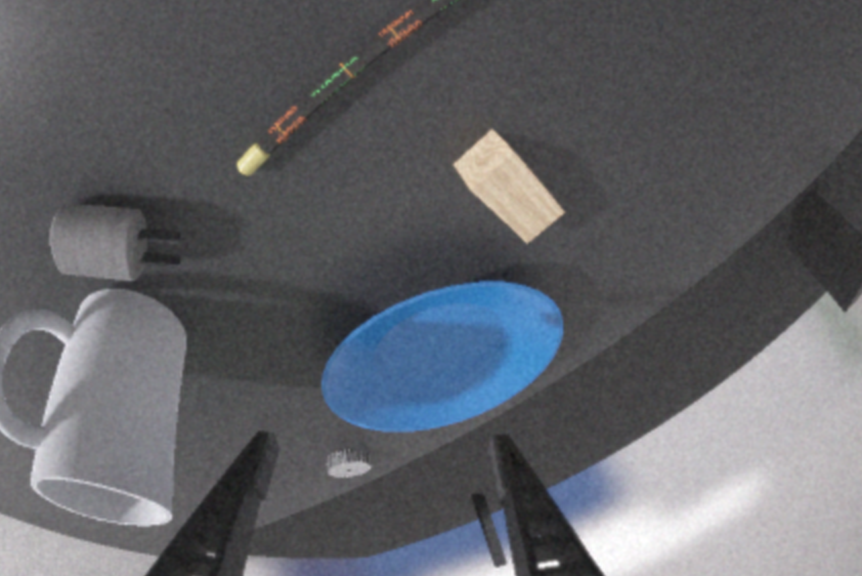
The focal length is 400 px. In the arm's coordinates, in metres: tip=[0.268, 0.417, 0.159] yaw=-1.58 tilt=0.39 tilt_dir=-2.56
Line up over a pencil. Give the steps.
Pencil: at (361, 60)
Spot straight below the gripper: (346, 258)
Gap right in the picture ≈ 0.012 m
Gap up in the picture ≈ 0.094 m
Picture right, in the arm's axes = (cos(yaw), sin(yaw)) = (cos(-1.58), sin(-1.58)) = (-0.009, -1.000)
Picture up, in the arm's axes = (-sin(yaw), cos(yaw)) = (1.000, -0.009)
Move = gap right × picture right + gap up × picture up = 0.012 × (-0.009, -1.000) + 0.094 × (1.000, -0.009) = (0.094, -0.013) m
Target = tip + move = (0.268, 0.417) + (0.094, -0.013) = (0.362, 0.404) m
Length of the move = √(0.094² + (-0.013)²) = 0.095 m
Already lined up (within 0.02 m)? 0.095 ≥ 0.02, so no
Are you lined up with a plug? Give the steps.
Plug: at (107, 242)
Spot straight below the gripper: (346, 258)
Gap right in the picture ≈ -0.094 m
Gap up in the picture ≈ 0.050 m
Picture right, in the arm's axes = (cos(yaw), sin(yaw)) = (cos(-1.58), sin(-1.58)) = (-0.009, -1.000)
Picture up, in the arm's axes = (-sin(yaw), cos(yaw)) = (1.000, -0.009)
Move = gap right × picture right + gap up × picture up = -0.094 × (-0.009, -1.000) + 0.050 × (1.000, -0.009) = (0.051, 0.094) m
Target = tip + move = (0.268, 0.417) + (0.051, 0.094) = (0.319, 0.511) m
Length of the move = √(0.051² + 0.094²) = 0.107 m
Lined up (within 0.02 m)? 0.107 ≥ 0.02, so no
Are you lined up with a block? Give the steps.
Block: at (508, 187)
Spot straight below the gripper: (346, 258)
Gap right in the picture ≈ 0.067 m
Gap up in the picture ≈ 0.045 m
Picture right, in the arm's axes = (cos(yaw), sin(yaw)) = (cos(-1.58), sin(-1.58)) = (-0.009, -1.000)
Picture up, in the arm's axes = (-sin(yaw), cos(yaw)) = (1.000, -0.009)
Move = gap right × picture right + gap up × picture up = 0.067 × (-0.009, -1.000) + 0.045 × (1.000, -0.009) = (0.044, -0.067) m
Target = tip + move = (0.268, 0.417) + (0.044, -0.067) = (0.312, 0.350) m
Length of the move = √(0.044² + (-0.067)²) = 0.080 m
Lined up (within 0.02 m)? 0.080 ≥ 0.02, so no
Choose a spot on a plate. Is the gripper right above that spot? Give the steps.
Plate: at (443, 357)
Spot straight below the gripper: (346, 258)
Gap right in the picture ≈ 0.053 m
Gap up in the picture ≈ -0.094 m
Picture right, in the arm's axes = (cos(yaw), sin(yaw)) = (cos(-1.58), sin(-1.58)) = (-0.009, -1.000)
Picture up, in the arm's axes = (-sin(yaw), cos(yaw)) = (1.000, -0.009)
Move = gap right × picture right + gap up × picture up = 0.053 × (-0.009, -1.000) + (-0.094) × (1.000, -0.009) = (-0.094, -0.052) m
Target = tip + move = (0.268, 0.417) + (-0.094, -0.052) = (0.174, 0.365) m
Length of the move = √((-0.094)² + (-0.052)²) = 0.107 m
Lined up (within 0.02 m)? 0.107 ≥ 0.02, so no
